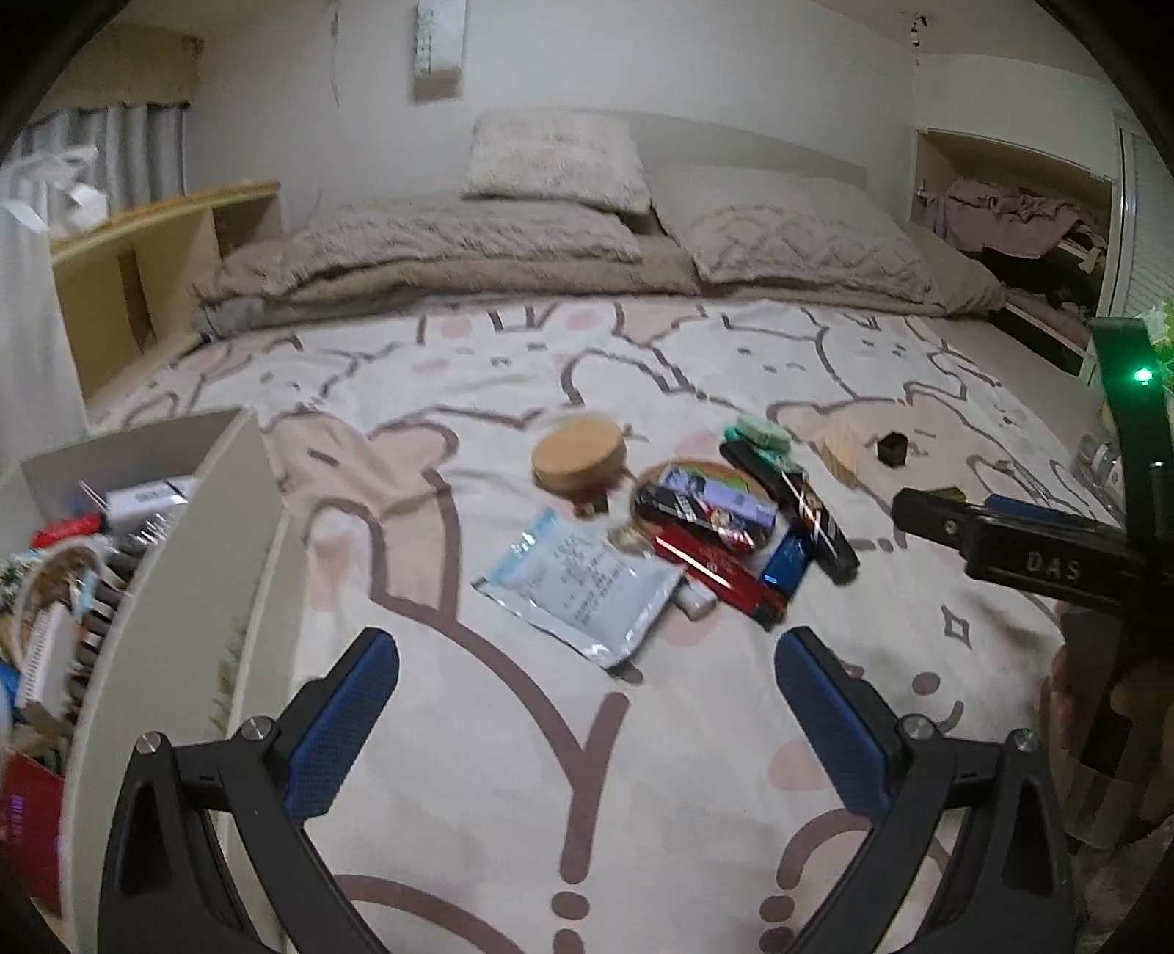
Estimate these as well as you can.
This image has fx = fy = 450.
closer one? the round cork lid at (x=585, y=455) / the patterned bedspread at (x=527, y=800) Answer: the patterned bedspread
What's the grasp width for the round cork lid at (x=585, y=455)? No need to be exact. Answer: roughly 0.06 m
